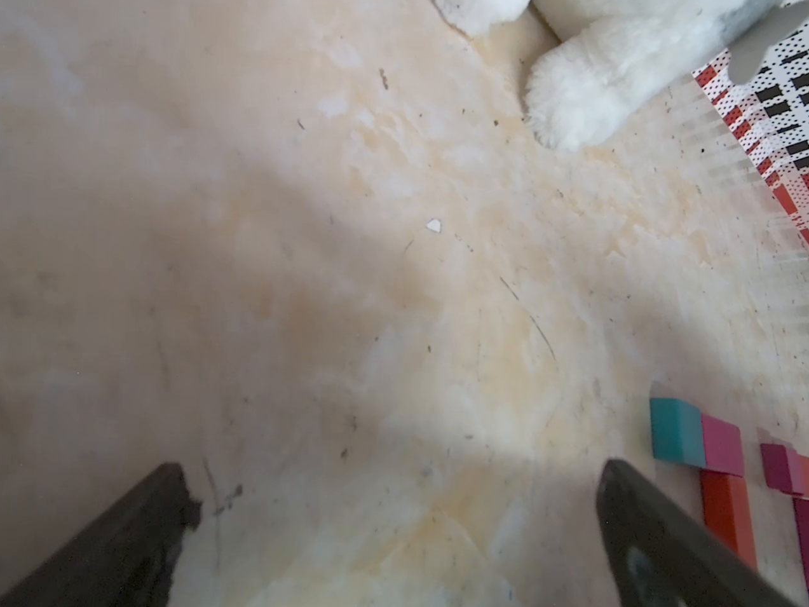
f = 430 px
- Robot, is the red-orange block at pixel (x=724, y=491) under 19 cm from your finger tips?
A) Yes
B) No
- B)
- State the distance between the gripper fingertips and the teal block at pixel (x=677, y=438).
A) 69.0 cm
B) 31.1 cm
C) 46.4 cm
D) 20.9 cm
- D)
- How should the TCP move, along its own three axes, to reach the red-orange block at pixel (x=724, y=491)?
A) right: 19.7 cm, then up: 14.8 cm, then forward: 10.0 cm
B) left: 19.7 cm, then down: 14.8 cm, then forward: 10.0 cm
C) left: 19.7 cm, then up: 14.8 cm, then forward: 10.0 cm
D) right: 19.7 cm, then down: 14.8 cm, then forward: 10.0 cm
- D)
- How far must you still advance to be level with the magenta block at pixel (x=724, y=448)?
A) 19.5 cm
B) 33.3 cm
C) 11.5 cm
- C)
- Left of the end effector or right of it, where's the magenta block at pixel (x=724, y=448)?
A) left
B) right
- B)
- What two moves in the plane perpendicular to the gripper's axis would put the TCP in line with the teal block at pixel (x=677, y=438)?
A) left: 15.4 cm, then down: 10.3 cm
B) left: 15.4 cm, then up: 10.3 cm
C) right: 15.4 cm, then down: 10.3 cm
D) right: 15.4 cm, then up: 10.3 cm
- C)
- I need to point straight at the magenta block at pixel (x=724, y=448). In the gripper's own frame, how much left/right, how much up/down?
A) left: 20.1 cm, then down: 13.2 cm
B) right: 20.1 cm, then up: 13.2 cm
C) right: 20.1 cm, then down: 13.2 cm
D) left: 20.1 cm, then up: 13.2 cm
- C)
